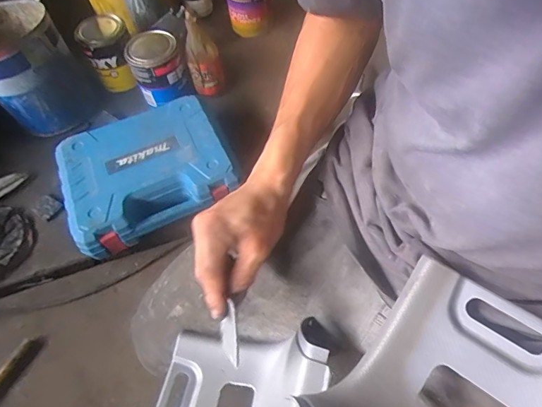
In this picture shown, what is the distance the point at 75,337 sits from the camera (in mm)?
623

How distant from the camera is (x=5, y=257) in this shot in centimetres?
69.7

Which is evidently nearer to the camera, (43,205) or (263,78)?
(43,205)

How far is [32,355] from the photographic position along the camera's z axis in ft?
2.011

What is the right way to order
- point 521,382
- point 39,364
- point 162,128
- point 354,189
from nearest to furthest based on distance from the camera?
point 521,382 < point 354,189 < point 39,364 < point 162,128

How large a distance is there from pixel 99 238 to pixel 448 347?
0.525m

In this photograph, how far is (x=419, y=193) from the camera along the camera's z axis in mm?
329

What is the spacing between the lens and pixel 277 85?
3.043ft

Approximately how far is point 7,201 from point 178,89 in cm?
38.1

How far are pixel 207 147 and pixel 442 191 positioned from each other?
0.474 metres

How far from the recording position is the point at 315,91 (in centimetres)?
40.3

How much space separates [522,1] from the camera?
0.184m

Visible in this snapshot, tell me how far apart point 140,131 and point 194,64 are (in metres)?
0.184

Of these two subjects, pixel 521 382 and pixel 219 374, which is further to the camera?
pixel 219 374

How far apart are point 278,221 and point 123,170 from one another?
1.348ft

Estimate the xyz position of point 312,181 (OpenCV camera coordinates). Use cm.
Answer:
(4.6, -2.3, 43.5)

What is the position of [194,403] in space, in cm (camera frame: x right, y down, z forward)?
(-8.0, 21.2, 43.6)

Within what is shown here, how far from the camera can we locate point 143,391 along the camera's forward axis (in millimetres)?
576

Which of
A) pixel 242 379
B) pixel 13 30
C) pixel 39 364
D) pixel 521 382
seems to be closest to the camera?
pixel 521 382

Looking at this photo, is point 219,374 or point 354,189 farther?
point 219,374

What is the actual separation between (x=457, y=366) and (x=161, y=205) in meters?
0.507

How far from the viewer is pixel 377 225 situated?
37.5cm

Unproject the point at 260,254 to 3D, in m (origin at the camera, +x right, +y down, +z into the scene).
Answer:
(-0.009, 0.045, 0.364)
